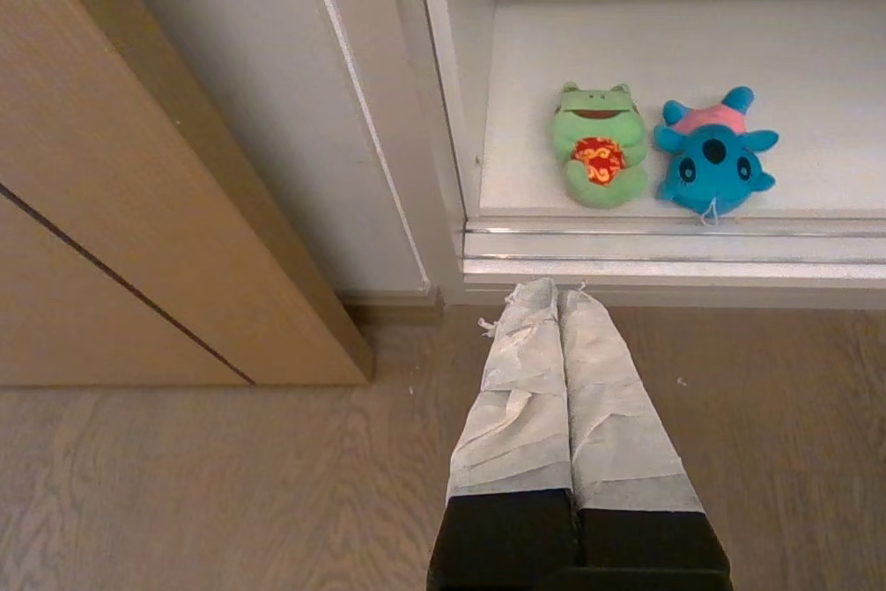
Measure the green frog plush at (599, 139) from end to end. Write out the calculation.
Actual size ≈ 16.0 cm
Opposite edges: (599, 91), (599, 208)
Size in the image = 208 − 91 = 117 px
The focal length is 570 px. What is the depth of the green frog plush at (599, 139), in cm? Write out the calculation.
Depth = focal length × actual size / size in the image = 570 × 16.0 / 117 = 77.9 cm
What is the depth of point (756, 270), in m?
0.754
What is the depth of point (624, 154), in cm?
76.1
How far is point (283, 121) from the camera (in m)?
0.486
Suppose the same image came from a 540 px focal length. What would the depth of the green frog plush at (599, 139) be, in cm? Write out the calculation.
Depth = focal length × actual size / size in the image = 540 × 16.0 / 117 = 73.8 cm
